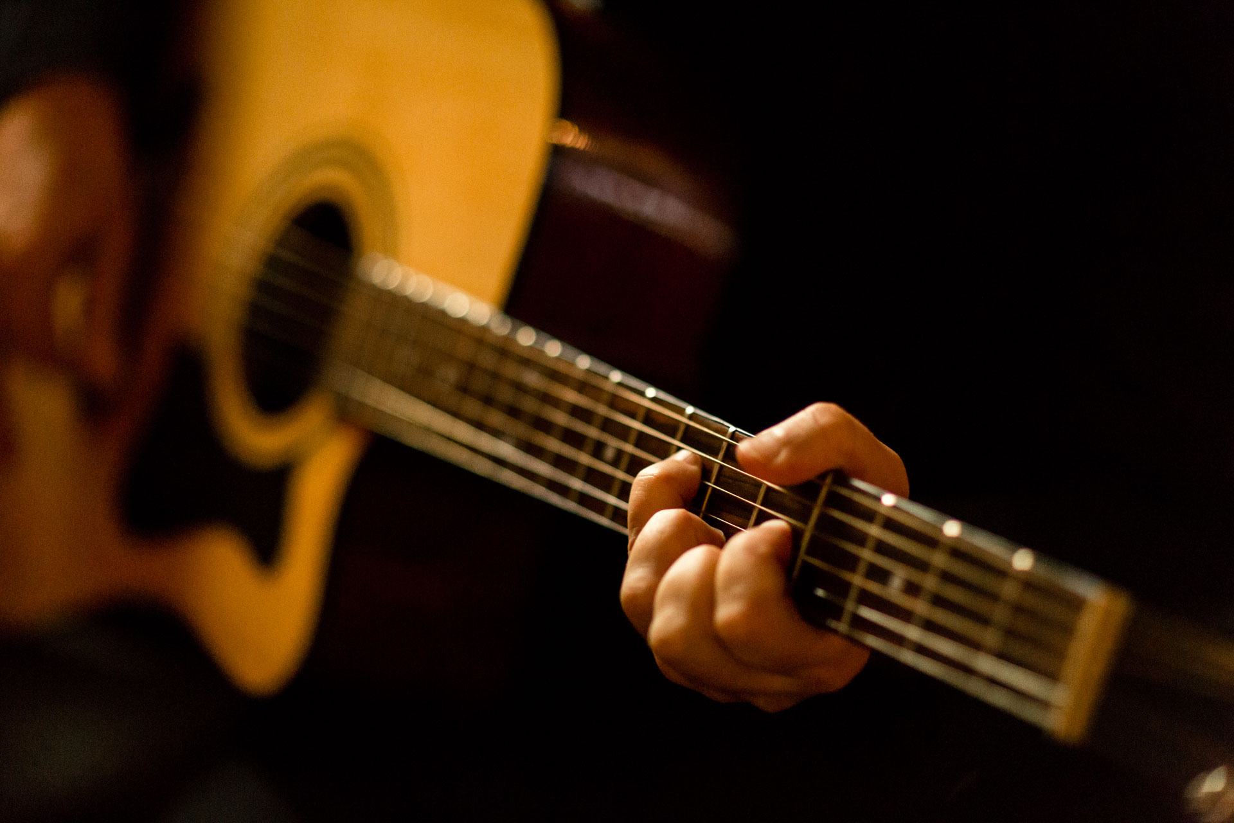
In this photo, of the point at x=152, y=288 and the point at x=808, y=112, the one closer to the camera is the point at x=808, y=112.
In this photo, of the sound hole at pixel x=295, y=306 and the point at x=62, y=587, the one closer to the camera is the sound hole at pixel x=295, y=306.
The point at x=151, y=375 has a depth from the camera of four hundred seventy-four millimetres.
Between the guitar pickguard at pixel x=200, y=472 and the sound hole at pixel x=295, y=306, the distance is one hundred ten millimetres.
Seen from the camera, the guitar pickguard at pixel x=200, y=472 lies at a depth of four hundred forty-two millimetres.
